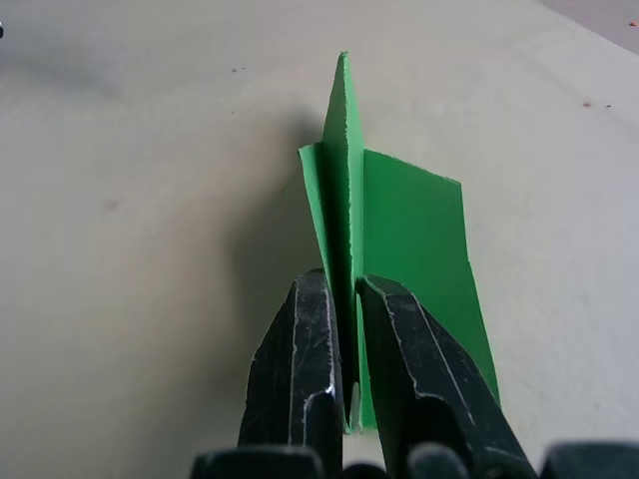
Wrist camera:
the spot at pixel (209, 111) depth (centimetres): 18
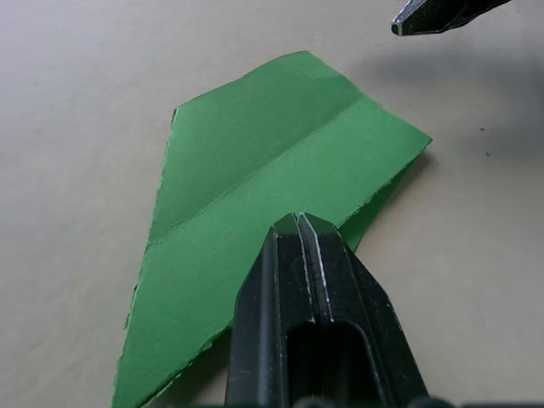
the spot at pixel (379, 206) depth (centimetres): 12
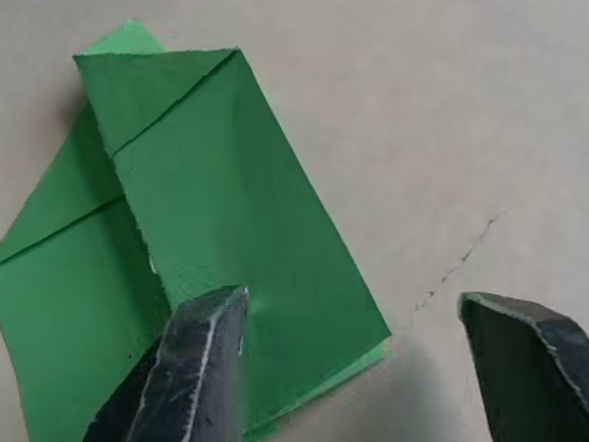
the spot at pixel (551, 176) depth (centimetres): 13
